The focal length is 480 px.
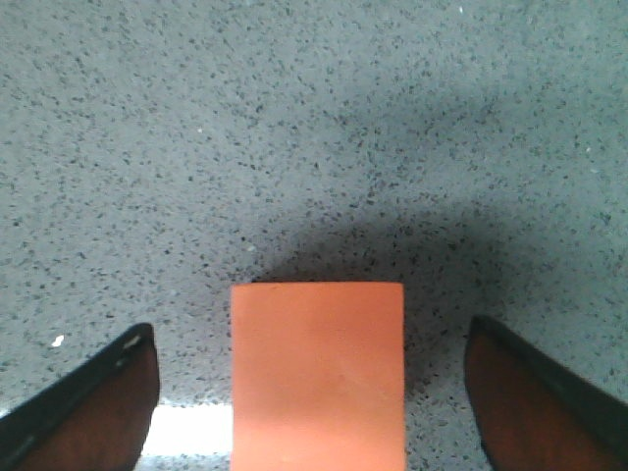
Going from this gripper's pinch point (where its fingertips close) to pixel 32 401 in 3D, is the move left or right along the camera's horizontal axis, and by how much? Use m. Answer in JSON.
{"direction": "left", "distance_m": 0.048}

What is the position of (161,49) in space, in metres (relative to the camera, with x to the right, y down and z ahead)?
(-0.073, -0.086, 0.239)

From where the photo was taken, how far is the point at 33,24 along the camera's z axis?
23.8cm

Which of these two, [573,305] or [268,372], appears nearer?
[268,372]

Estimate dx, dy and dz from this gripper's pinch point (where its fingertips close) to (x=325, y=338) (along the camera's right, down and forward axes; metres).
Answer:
(0.002, 0.007, 0.048)

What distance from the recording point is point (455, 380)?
0.734ft

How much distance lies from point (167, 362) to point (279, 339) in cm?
8.1

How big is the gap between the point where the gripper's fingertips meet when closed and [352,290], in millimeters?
53

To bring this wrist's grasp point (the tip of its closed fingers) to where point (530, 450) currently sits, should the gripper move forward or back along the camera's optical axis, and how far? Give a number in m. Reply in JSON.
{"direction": "back", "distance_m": 0.028}

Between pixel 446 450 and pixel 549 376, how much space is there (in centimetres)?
15.5

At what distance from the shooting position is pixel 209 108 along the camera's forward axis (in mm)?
236

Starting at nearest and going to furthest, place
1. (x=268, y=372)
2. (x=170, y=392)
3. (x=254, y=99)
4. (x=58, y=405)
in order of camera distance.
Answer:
(x=58, y=405), (x=268, y=372), (x=170, y=392), (x=254, y=99)

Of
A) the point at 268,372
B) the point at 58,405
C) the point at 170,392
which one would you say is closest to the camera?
the point at 58,405

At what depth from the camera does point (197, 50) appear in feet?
0.787

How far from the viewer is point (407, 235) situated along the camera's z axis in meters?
0.232

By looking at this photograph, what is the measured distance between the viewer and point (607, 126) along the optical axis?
9.59 inches

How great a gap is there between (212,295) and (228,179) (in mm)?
56

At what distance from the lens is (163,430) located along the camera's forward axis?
0.215m

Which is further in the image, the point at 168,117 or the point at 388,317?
the point at 168,117

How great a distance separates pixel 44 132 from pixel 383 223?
0.166 metres

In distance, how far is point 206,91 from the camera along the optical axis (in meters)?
0.237

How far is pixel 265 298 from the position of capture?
6.52 inches

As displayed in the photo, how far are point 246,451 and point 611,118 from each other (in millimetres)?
230

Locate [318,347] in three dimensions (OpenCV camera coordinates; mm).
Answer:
(3, 42, 164)

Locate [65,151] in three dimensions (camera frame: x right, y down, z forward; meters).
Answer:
(-0.116, -0.034, 0.230)

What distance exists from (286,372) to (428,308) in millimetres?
92
